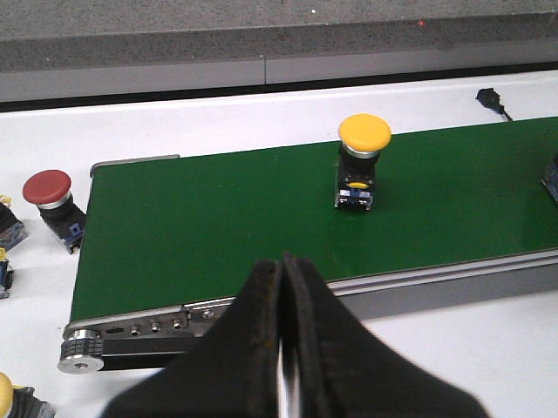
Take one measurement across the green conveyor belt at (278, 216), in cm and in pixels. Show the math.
True size ≈ 38.5 cm
Edge pixels: (84, 244), (538, 179)
Size in the image = √((538 - 84)² + (244 - 179)²) = 459 px
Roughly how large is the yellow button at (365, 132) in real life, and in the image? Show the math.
True size ≈ 3.6 cm
Edge pixels: (338, 132), (390, 132)
Size in the image = 390 - 338 = 52 px
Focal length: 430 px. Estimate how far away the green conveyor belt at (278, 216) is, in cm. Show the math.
Depth = focal length × true size / size in the image = 430 × 38.5 / 459 = 36.1 cm
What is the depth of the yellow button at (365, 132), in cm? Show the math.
Depth = focal length × true size / size in the image = 430 × 3.6 / 52 = 29.8 cm
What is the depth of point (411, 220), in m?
0.349
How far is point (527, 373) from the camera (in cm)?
33.4
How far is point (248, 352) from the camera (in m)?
0.071
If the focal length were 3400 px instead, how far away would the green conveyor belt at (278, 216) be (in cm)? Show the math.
Depth = focal length × true size / size in the image = 3400 × 38.5 / 459 = 285.2 cm
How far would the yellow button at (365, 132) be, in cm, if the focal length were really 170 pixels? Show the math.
Depth = focal length × true size / size in the image = 170 × 3.6 / 52 = 11.8 cm
